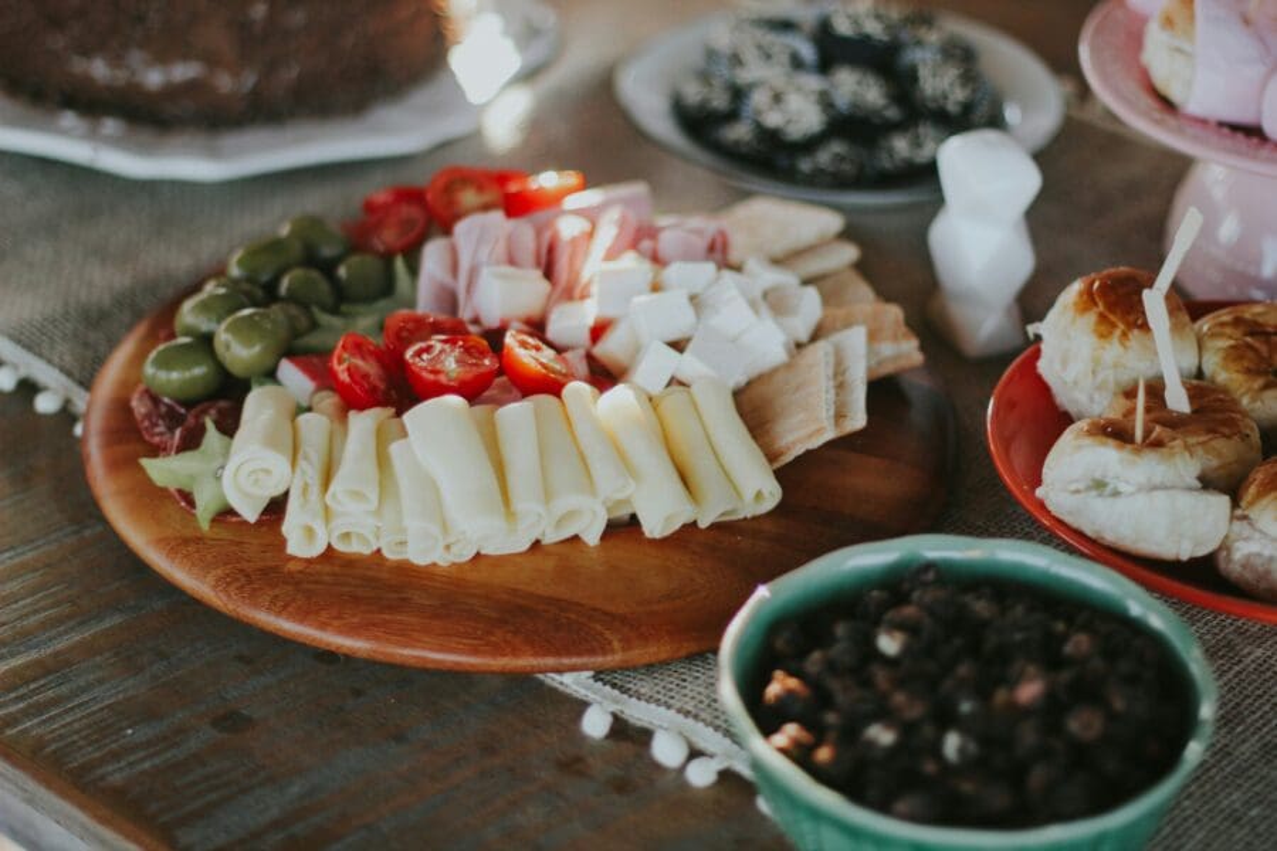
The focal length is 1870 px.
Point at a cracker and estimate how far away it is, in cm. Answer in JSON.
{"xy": [792, 404], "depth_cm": 89.4}
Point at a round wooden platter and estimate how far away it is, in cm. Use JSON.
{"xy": [537, 582], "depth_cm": 82.6}
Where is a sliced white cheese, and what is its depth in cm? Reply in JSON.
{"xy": [459, 468], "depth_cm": 82.0}
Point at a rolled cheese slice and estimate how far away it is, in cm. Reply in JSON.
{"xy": [646, 461], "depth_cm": 84.0}
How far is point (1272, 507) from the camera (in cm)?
75.5
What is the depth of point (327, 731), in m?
0.795
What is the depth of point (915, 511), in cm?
87.1
